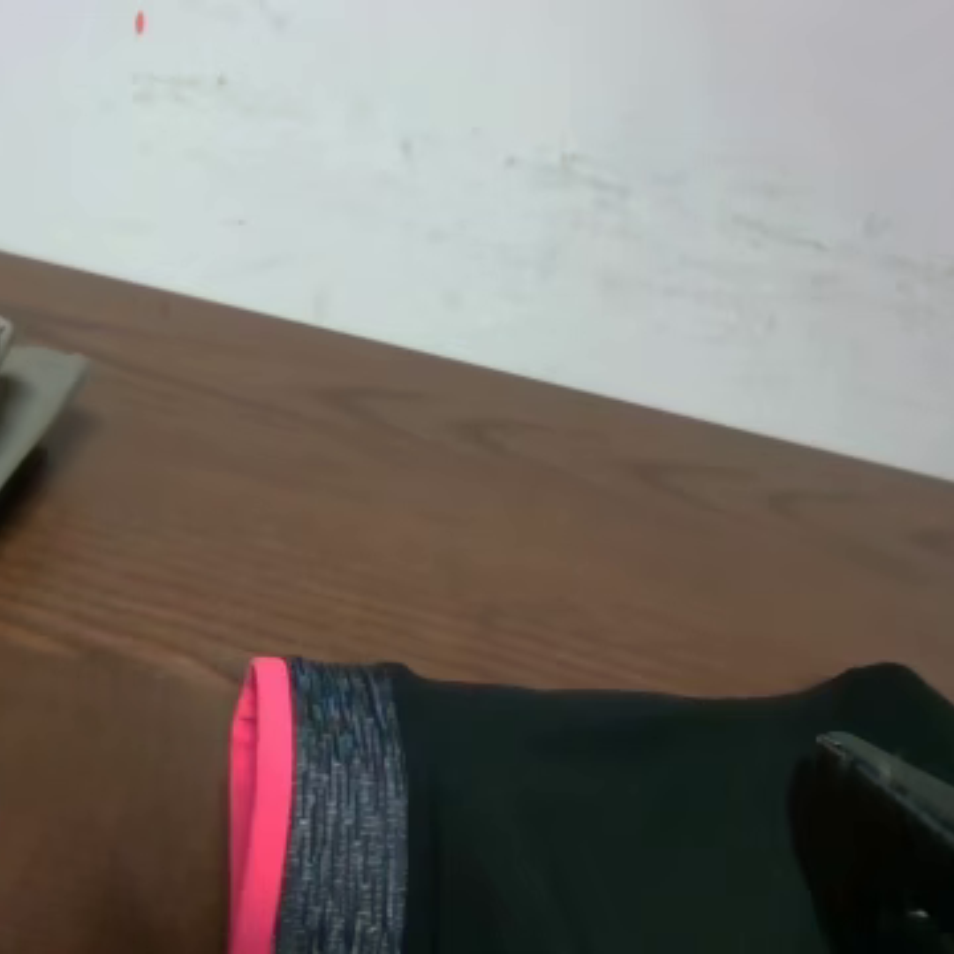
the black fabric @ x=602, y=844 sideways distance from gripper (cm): 7 right
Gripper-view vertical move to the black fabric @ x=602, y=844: down
